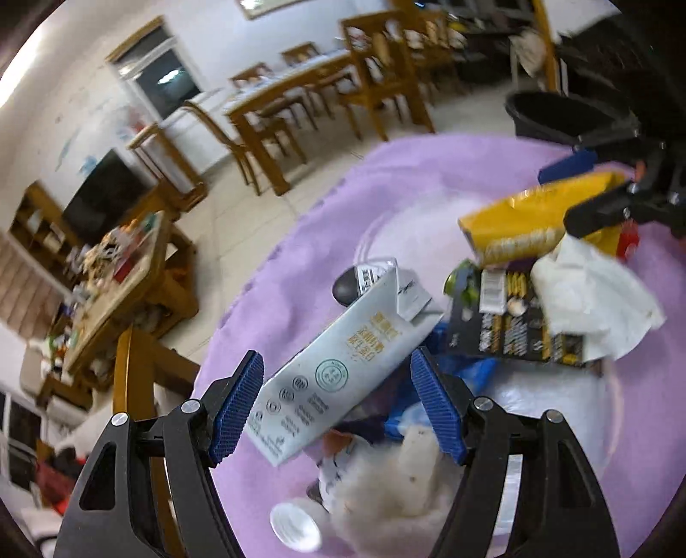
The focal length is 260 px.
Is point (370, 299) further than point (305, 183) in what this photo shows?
No

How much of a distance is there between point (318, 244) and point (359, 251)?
39 mm

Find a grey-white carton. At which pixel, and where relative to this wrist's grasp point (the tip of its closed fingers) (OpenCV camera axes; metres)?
(343, 365), offset (0.002, 0.001, -0.012)

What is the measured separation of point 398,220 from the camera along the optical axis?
8.73 inches

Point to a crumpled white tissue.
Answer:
(596,296)

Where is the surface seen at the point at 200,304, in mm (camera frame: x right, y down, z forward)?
(-844, 107, 1461)

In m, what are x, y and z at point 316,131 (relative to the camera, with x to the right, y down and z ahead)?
(-0.219, -1.562, 2.346)

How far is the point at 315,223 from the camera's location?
0.247 metres

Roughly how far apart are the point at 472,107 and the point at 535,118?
6.848ft

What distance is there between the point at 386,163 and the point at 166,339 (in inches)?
66.84

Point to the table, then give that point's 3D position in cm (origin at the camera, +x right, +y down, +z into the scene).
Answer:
(299, 265), at (-3.3, -1.9, 22.7)

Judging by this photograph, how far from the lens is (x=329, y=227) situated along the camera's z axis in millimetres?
241

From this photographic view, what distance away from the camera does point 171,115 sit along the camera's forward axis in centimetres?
216.9

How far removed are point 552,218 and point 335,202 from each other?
0.645 feet

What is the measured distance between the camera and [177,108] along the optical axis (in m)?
2.160

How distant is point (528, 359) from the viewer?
0.335 feet

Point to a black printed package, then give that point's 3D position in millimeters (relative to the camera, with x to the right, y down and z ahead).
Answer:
(514,326), at (89, 20, 112)

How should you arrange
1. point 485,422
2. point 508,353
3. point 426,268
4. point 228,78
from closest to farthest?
point 485,422 < point 508,353 < point 426,268 < point 228,78

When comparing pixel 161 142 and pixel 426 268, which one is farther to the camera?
pixel 161 142

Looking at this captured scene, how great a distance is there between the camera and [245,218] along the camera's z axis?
71.93 inches

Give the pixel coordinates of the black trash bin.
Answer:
(562, 116)

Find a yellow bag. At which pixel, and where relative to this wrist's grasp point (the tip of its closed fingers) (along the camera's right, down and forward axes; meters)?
(522,222), offset (0.099, -0.069, -0.016)

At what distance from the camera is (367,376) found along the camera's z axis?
0.117 metres
